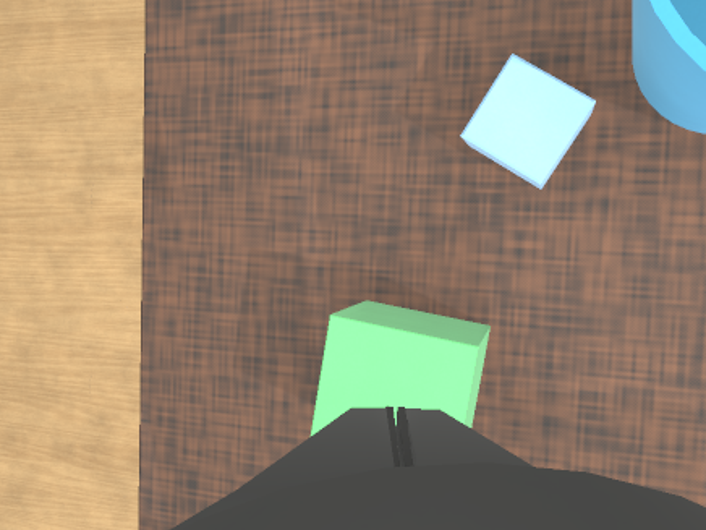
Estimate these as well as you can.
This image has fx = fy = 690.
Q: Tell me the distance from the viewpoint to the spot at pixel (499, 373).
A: Roughly 24.5 cm
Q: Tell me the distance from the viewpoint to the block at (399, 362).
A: Roughly 20.7 cm
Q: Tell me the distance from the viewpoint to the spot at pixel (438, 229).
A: Roughly 24.8 cm
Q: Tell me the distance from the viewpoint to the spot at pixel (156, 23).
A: Roughly 27.5 cm
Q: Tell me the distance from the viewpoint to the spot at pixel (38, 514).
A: Roughly 116.1 cm
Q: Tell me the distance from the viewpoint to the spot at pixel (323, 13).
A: Roughly 25.6 cm
